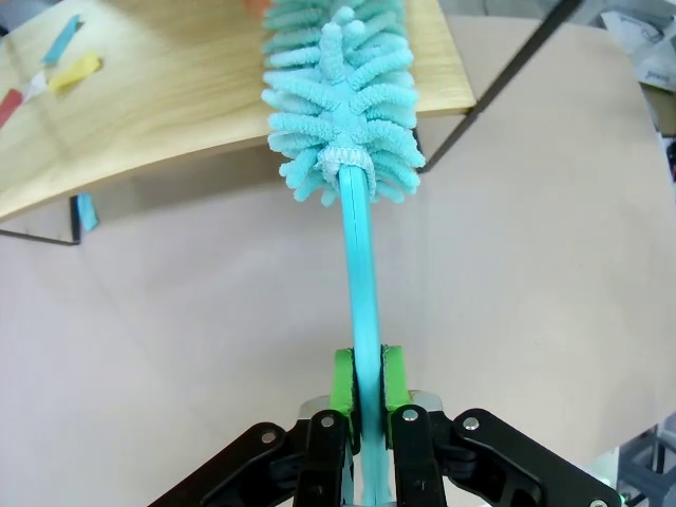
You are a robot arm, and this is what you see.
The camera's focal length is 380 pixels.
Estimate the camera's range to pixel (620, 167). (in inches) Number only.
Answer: 16.1
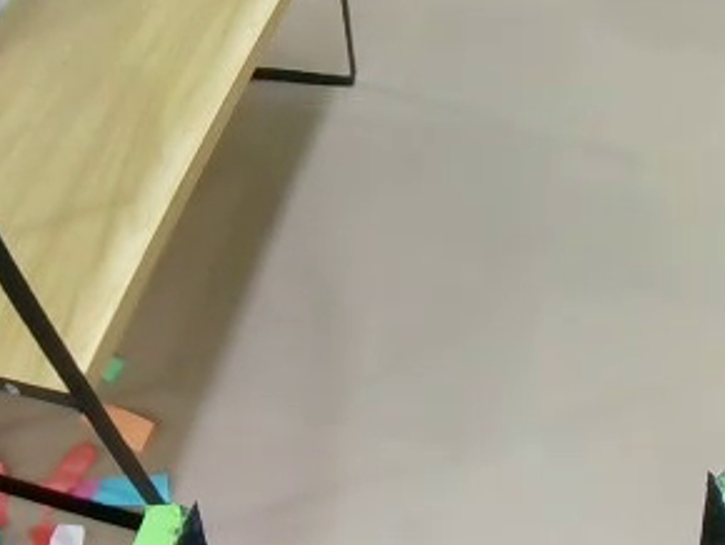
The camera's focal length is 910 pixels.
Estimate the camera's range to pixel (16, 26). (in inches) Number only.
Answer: 22.1
